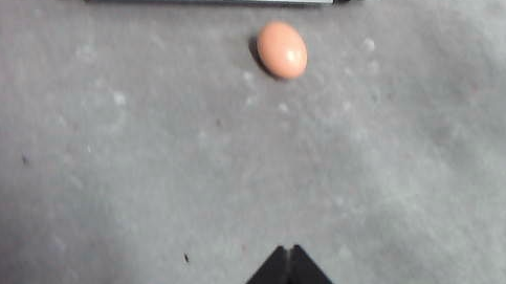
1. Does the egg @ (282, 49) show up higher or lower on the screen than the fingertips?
higher
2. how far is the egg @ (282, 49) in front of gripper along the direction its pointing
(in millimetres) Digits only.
345
